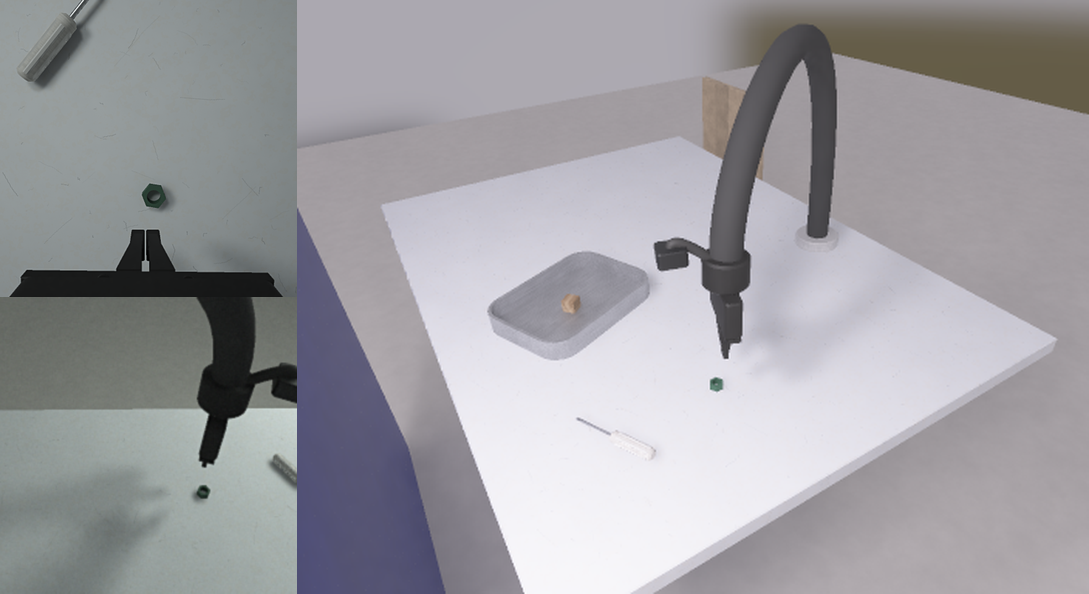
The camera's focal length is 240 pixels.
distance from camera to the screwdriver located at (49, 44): 201mm.
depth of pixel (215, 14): 216mm.
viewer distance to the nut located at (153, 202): 220mm.
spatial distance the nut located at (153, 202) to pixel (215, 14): 178mm.
